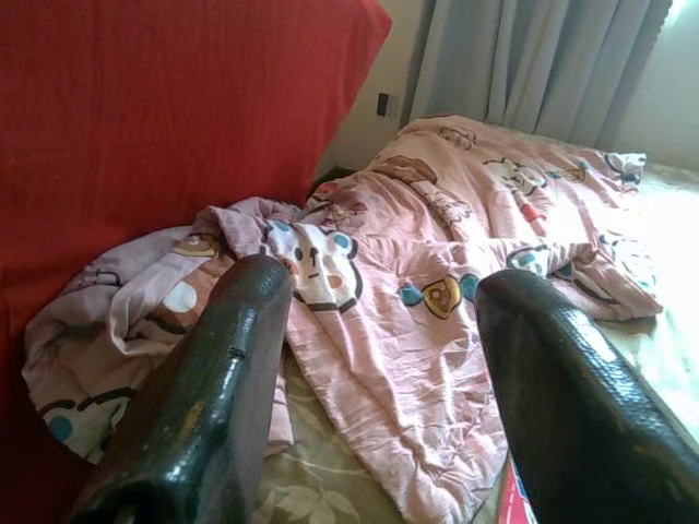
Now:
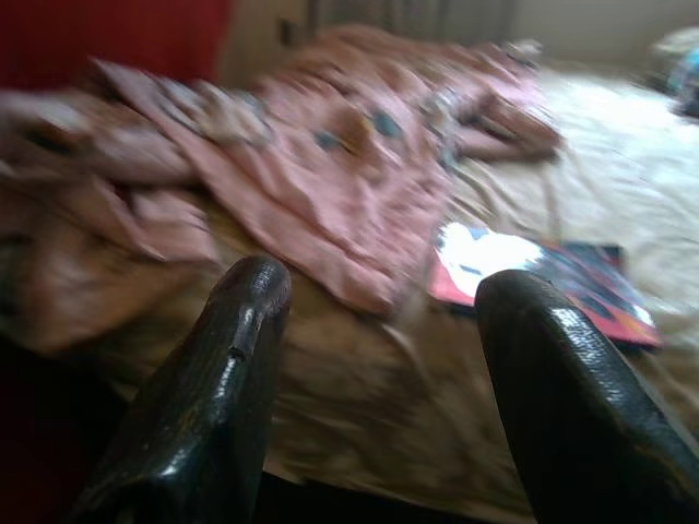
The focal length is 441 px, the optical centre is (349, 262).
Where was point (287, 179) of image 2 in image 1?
[370, 355]
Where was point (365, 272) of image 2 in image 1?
[433, 491]
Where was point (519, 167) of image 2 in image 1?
[609, 334]
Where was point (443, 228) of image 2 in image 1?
hidden
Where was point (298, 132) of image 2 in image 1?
[384, 278]
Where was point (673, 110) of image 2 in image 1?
out of view
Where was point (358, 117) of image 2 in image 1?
[444, 273]
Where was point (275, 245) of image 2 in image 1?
[350, 434]
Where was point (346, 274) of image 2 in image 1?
[415, 490]
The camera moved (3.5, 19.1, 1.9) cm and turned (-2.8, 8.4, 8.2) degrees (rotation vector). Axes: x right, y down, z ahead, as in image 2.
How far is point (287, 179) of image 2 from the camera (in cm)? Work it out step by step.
In image 1: (370, 355)
Lens distortion: small
With the camera's turn undone = (370, 355) rotated by (2.8, -8.4, -8.2) degrees = (317, 334)
Parallax in y = 334 − 179 = 155 px
Pixels from centre = 334 − 262 = 72 px
Depth = (focal length × move down − pixels from centre × move ahead) / parallax = (441 × 19.1 − 72 × 1.9) / 155 = (8423.1 − 136.8) / 155 = 8286.3 / 155 = 53.5 cm
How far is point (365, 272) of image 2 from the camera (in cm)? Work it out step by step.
In image 1: (433, 491)
Lens distortion: small
With the camera's turn undone = (433, 491) rotated by (2.8, -8.4, -8.2) degrees = (395, 451)
Parallax in y = 451 − 272 = 179 px
Pixels from centre = 451 − 262 = 189 px
Depth = (focal length × move down − pixels from centre × move ahead) / parallax = (441 × 19.1 − 189 × 1.9) / 179 = (8423.1 − 359.1) / 179 = 8064 / 179 = 45.1 cm
